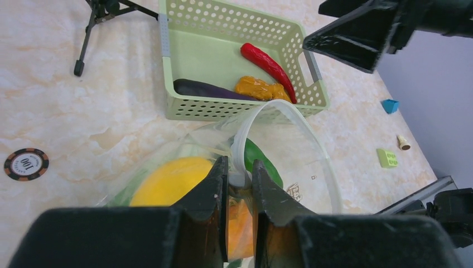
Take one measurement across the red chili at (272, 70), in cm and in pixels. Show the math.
Real size ~ 14.3 cm
Edges: (243, 44), (294, 91)
Apparent size = sqrt((294 - 243)**2 + (91 - 44)**2) = 69 px
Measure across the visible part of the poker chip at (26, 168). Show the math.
Real size ~ 3.9 cm
Edges: (26, 148), (26, 181)
Apparent size = 181 - 148 = 33 px
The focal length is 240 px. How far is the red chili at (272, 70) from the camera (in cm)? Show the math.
Depth = focal length * real size / apparent size = 240 * 14.3 / 69 = 49.7 cm
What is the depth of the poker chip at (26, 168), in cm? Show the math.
Depth = focal length * real size / apparent size = 240 * 3.9 / 33 = 28.4 cm
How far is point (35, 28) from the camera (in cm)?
34.7
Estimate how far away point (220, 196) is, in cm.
8.9
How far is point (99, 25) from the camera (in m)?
0.39
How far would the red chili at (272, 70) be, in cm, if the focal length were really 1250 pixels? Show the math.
Depth = focal length * real size / apparent size = 1250 * 14.3 / 69 = 259.1 cm
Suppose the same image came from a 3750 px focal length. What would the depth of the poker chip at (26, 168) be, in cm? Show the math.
Depth = focal length * real size / apparent size = 3750 * 3.9 / 33 = 443.2 cm
